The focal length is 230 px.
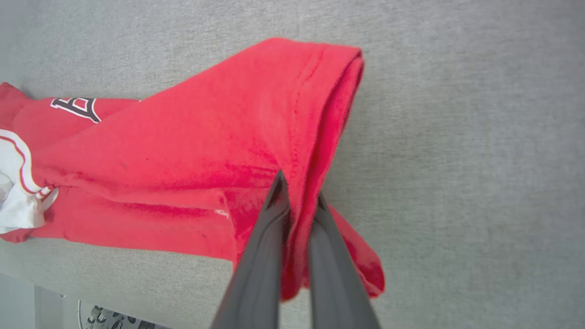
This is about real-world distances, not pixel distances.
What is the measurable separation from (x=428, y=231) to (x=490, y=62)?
10.9 cm

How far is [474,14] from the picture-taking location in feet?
0.430

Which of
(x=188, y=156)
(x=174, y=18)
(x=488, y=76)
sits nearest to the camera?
(x=488, y=76)

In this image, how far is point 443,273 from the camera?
136 mm

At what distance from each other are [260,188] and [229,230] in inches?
1.65

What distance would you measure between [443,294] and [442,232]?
0.129 ft

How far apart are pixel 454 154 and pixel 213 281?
0.198 meters

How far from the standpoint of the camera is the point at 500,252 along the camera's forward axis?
12.7 centimetres

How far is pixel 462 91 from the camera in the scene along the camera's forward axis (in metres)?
0.132

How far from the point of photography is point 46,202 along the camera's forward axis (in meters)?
0.230

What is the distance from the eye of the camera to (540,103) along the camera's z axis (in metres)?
0.121

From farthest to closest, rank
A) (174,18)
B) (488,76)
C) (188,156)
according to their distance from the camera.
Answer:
(174,18) → (188,156) → (488,76)

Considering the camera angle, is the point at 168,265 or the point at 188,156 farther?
the point at 168,265

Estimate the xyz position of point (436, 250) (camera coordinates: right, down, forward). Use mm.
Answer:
(90, 55, 137)

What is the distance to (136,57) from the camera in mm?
202

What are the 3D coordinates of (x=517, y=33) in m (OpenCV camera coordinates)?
(0.134, -0.076, 0.125)

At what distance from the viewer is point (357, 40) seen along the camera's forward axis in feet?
0.487

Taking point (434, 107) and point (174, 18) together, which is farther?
point (174, 18)

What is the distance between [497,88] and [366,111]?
0.248 feet

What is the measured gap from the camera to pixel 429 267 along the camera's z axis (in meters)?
0.138

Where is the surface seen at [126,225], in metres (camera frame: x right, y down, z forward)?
(-0.150, 0.058, 0.199)

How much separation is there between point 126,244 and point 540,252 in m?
0.312

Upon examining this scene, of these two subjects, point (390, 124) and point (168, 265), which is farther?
point (168, 265)
